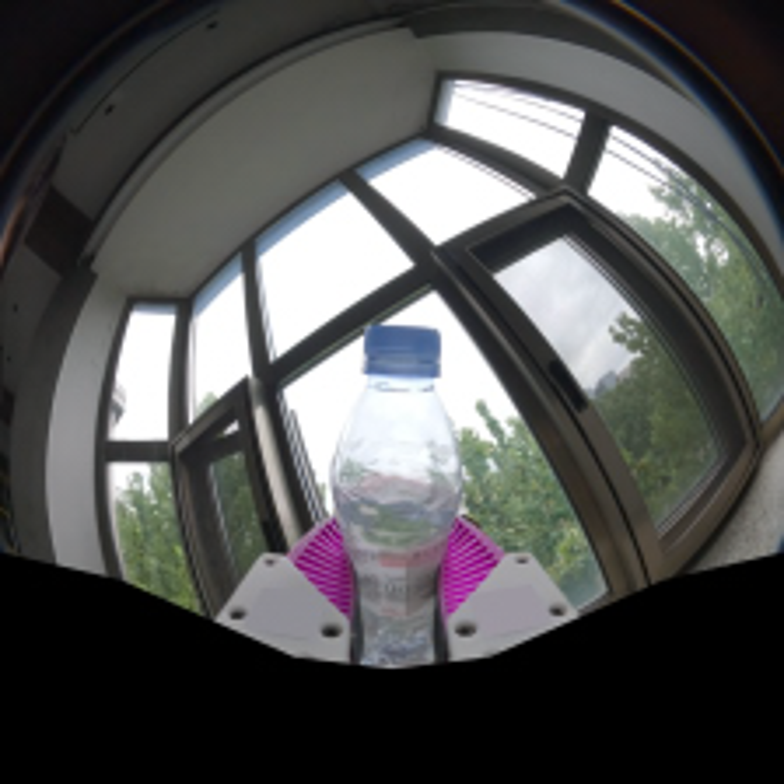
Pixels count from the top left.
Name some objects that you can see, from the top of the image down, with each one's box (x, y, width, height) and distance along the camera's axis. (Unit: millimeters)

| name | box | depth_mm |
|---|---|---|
| window | [360, 140, 172, 105] | 1121 |
| window | [256, 186, 154, 171] | 1244 |
| window | [497, 238, 221, 287] | 618 |
| window | [189, 259, 63, 161] | 1329 |
| window | [284, 294, 322, 312] | 657 |
| window | [108, 304, 67, 137] | 1141 |
| green tree | [458, 399, 144, 207] | 657 |
| window | [210, 452, 60, 129] | 970 |

